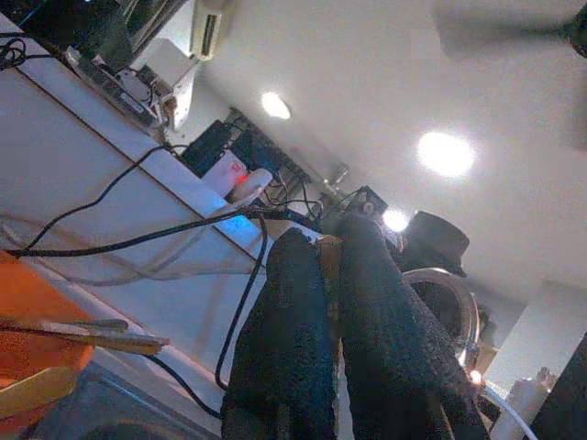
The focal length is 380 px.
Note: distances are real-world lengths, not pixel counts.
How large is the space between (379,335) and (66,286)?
0.489 meters

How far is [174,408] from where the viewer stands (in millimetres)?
453

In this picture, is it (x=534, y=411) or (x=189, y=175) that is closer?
(x=189, y=175)

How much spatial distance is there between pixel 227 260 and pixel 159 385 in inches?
6.94

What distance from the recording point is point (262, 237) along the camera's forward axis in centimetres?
50.3

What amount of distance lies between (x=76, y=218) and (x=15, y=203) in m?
0.065

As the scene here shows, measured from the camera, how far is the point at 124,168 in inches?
17.89

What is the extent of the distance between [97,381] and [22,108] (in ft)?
1.044

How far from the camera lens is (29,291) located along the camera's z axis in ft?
1.171

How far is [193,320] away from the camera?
502mm

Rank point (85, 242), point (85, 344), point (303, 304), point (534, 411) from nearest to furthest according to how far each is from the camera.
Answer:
point (303, 304), point (85, 344), point (85, 242), point (534, 411)

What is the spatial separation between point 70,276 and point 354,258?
1.545 feet

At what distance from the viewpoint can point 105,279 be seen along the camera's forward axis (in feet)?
1.527

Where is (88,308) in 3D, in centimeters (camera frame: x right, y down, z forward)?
(-25.7, 10.8, 46.0)

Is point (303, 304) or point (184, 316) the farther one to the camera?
point (184, 316)

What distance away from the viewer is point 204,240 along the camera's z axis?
1.608 ft

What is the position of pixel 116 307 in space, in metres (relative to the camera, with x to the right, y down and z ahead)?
(-0.230, 0.110, 0.476)

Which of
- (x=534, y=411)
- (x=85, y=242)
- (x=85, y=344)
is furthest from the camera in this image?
(x=534, y=411)

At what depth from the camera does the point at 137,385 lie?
0.436 metres

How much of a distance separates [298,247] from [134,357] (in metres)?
0.474

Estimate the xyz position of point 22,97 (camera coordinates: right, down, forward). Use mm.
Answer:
(-312, -142, 423)

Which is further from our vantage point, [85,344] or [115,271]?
[115,271]

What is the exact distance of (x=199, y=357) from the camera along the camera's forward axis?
1.664ft
